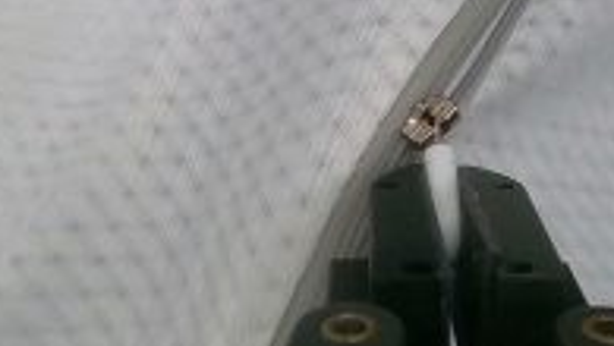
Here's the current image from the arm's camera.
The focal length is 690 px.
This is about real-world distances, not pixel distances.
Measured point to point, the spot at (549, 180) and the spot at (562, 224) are 0.4 in apart.
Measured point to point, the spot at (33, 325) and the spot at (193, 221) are 1.5 in apart.
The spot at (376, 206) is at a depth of 4.0 in.
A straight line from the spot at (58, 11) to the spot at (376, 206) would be 4.4 in long.
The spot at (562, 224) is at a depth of 6.3 in.
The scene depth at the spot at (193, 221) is 6.1 in.
